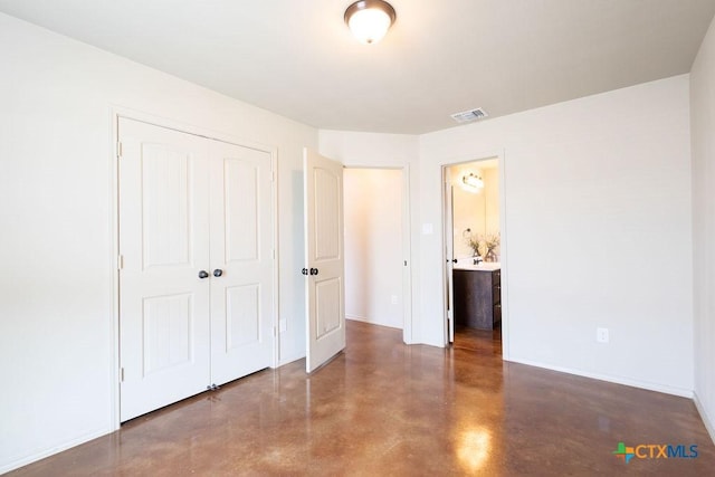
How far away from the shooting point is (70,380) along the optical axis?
6.58 ft

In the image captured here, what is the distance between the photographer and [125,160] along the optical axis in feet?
7.41

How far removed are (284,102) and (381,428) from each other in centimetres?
263

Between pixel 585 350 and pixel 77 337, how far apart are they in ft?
12.3

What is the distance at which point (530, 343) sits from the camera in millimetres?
3215

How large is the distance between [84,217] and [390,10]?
2114mm

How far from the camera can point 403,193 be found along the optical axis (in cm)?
390

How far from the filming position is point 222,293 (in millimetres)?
2820

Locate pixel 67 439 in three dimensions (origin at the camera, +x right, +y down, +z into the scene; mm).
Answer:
(-1681, 1166, 1989)

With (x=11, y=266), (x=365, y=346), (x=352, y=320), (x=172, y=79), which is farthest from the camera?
(x=352, y=320)

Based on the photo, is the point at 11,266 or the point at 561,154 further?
the point at 561,154

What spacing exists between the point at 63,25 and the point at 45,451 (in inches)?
93.5

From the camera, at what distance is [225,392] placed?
8.93ft

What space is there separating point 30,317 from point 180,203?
1077mm

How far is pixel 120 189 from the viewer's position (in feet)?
7.32

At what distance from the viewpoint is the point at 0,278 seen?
1.78 meters

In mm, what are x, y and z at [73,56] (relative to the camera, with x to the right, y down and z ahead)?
(-1694, -1085, 2045)

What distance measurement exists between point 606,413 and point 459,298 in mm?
2358

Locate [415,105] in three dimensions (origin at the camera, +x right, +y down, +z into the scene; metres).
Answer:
(0.51, -1.18, 3.05)

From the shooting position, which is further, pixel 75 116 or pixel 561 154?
pixel 561 154

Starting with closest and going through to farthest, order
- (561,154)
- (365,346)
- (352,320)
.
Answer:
1. (561,154)
2. (365,346)
3. (352,320)

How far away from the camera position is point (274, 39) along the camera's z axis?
205cm

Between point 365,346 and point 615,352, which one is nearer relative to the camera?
point 615,352
